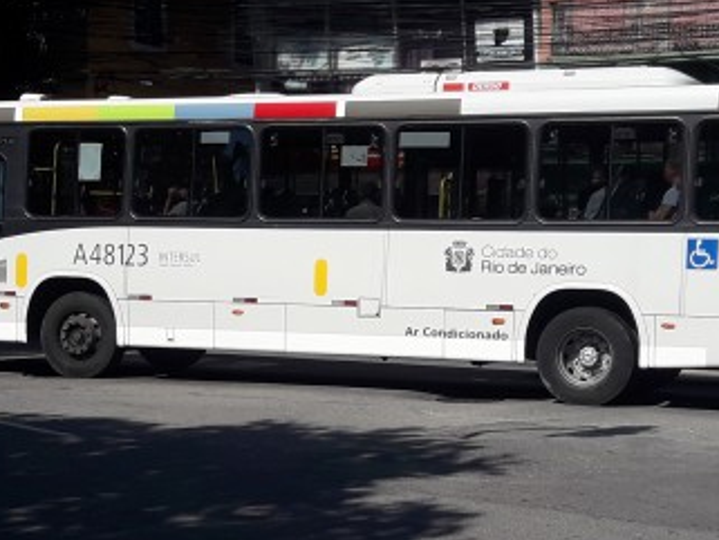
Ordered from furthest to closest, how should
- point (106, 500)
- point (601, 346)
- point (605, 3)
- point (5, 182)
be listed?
point (605, 3) > point (5, 182) > point (601, 346) > point (106, 500)

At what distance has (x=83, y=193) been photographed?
1921 centimetres

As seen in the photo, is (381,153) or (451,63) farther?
(451,63)

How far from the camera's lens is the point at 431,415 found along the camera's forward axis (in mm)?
14751

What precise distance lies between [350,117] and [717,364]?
490cm

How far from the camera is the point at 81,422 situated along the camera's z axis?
1422cm

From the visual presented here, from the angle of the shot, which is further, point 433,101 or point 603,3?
point 603,3

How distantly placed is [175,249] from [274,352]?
1.77 metres

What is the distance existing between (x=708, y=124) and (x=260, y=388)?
5619mm

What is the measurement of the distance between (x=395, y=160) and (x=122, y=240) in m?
3.60

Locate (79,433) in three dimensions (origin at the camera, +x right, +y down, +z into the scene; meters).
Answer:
(-2.35, 1.37, 13.44)

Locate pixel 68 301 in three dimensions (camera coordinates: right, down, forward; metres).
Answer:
(-3.49, 0.38, 19.24)

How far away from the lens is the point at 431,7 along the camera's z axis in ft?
102

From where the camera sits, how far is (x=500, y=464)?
11.8 m

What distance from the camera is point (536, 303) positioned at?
16720 mm

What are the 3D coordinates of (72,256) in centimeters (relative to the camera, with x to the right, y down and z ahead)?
(-342, -16, 1920)

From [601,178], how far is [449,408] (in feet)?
9.95

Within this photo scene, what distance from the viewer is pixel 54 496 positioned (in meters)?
10.5

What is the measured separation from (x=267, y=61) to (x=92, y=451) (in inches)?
855

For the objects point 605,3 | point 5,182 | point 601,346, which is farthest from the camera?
point 605,3

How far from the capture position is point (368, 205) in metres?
17.7

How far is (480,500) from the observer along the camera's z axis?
1035cm

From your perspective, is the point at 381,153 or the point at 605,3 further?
the point at 605,3
